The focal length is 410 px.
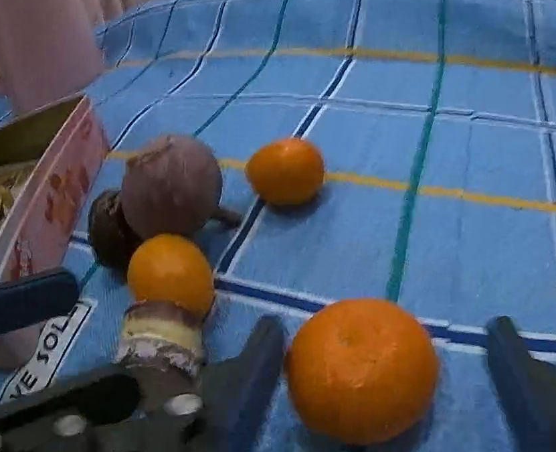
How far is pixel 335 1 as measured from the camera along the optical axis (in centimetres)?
34.0

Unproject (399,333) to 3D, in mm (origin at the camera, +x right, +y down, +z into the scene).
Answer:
(34, 31, 111)

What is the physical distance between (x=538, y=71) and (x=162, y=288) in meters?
0.296

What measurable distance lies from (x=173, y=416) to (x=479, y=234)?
14.8 cm

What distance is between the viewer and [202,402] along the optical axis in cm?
8.3

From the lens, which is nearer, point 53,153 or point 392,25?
point 53,153

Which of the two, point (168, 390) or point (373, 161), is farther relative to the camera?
point (373, 161)

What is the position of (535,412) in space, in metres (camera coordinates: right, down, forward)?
(0.049, 0.039, 0.064)

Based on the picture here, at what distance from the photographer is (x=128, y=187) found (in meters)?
0.176

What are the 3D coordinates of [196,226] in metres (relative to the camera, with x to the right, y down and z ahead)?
(-0.037, 0.000, 0.182)

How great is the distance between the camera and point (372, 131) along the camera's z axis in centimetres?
24.2

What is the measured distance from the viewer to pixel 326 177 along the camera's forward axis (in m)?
0.220

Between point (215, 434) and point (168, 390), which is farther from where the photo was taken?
point (168, 390)

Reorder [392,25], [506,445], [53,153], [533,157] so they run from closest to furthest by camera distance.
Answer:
1. [506,445]
2. [533,157]
3. [53,153]
4. [392,25]

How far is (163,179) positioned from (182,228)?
23 mm

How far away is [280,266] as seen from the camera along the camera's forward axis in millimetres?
182

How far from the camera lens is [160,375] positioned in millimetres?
126

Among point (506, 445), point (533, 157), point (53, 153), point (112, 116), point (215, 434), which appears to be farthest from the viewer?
point (112, 116)

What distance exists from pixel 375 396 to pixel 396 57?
0.923 ft

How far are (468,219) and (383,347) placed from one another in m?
0.096

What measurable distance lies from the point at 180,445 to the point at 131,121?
0.309 metres

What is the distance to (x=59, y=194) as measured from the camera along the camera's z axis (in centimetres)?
23.3

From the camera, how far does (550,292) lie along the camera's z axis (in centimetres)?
13.5
